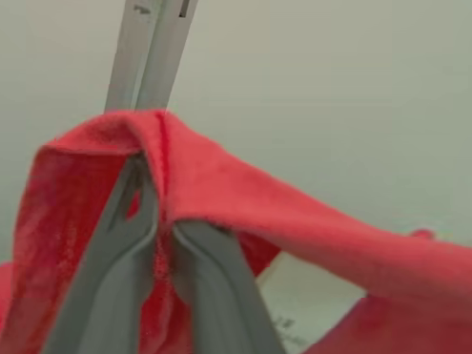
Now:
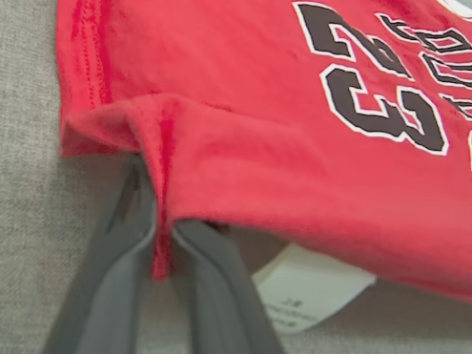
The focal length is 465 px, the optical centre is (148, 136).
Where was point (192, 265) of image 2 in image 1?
on the gripper
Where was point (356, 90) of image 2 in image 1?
out of view
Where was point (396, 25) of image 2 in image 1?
out of view
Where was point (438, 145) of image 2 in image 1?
out of view
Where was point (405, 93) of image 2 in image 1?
out of view
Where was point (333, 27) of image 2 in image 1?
out of view
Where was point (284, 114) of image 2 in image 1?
out of view
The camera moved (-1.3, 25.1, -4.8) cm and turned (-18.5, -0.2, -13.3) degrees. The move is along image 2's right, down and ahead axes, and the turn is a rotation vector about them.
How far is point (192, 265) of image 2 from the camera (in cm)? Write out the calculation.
Match in image 1: it moves with the camera, so can't triangulate
Depth by eye ≈ 7.7 cm
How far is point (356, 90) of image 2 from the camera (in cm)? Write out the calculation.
Match in image 1: out of view, so can't triangulate
Depth by eye ≈ 24.7 cm
